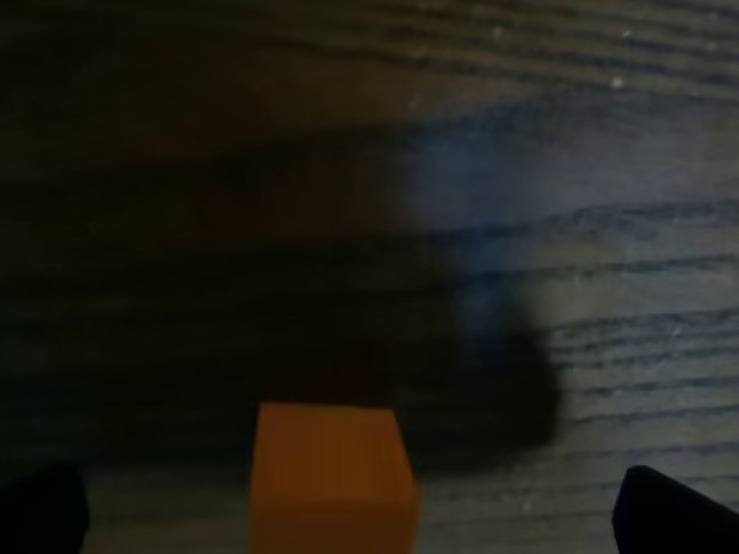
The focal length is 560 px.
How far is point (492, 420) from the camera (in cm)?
10.8
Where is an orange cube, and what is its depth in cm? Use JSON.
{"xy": [333, 500], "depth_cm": 8.1}
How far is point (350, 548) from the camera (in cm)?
8.3
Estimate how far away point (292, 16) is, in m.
0.082
